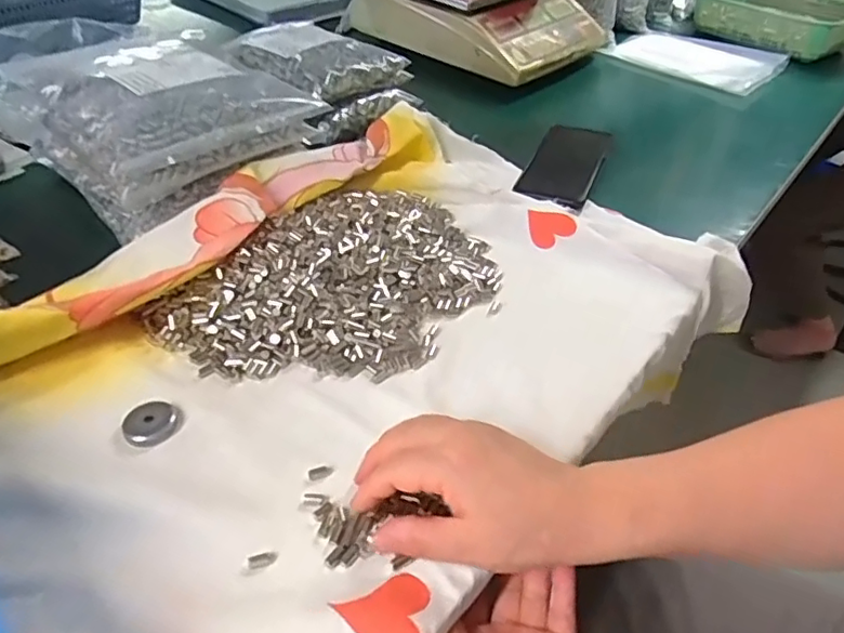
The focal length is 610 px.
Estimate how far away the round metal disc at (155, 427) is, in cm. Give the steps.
Opposite edges: (121, 424), (181, 424)
Physical span ≈ 3.8 cm
Span in pixels = 181 - 121 = 60 px
Distance = focal length * physical span / span in pixels = 610 * 3.8 / 60 = 38.6 cm
